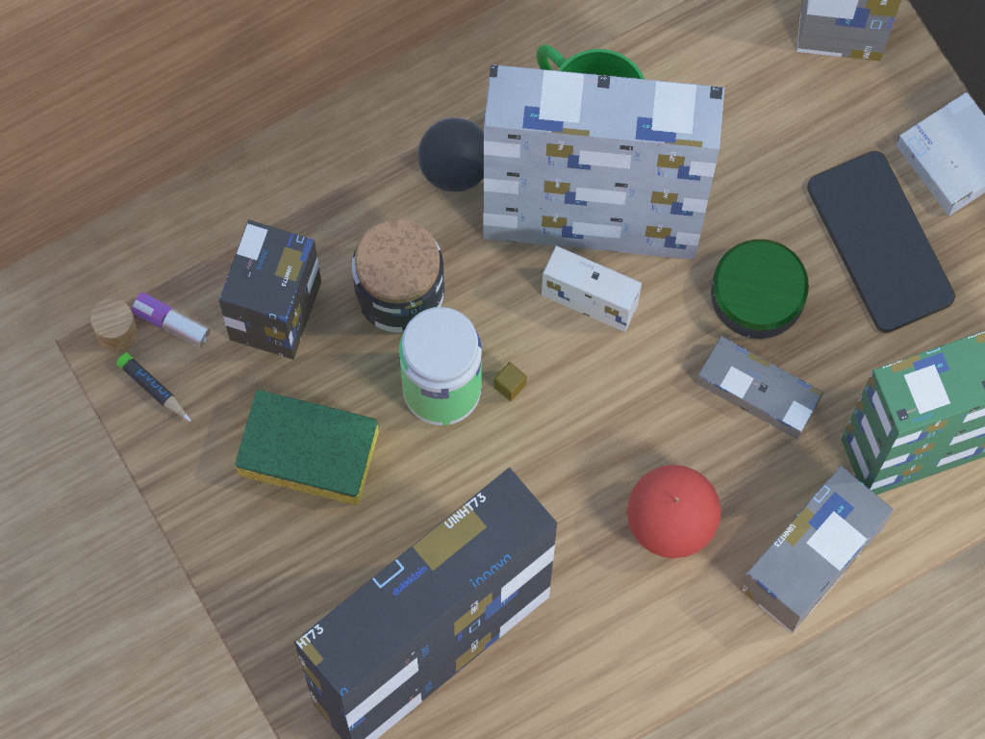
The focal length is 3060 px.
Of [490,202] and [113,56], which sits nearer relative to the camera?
[490,202]

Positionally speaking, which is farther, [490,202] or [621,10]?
[621,10]

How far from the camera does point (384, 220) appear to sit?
276.0cm

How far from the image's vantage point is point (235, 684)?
3419mm

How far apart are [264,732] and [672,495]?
0.94m

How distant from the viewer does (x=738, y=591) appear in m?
2.67

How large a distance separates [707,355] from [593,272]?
5.34 inches

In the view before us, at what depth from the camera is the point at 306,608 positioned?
8.735 feet

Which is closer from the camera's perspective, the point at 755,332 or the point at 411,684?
the point at 411,684

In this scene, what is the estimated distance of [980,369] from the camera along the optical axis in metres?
2.49

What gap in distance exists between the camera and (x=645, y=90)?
2484mm

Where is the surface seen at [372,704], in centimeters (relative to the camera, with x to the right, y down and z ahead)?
(-9.7, 27.1, 247.2)

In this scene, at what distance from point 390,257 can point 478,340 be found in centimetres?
11.8

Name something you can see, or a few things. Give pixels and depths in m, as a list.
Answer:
- box (816,549): 2.605 m
- cylinder (113,324): 2.687 m

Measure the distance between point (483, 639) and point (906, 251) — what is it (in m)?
0.53

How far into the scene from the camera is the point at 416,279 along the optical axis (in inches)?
104.08

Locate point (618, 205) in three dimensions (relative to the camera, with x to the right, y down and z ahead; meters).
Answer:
(0.108, -0.141, 2.630)

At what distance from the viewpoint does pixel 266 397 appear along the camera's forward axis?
8.779 feet
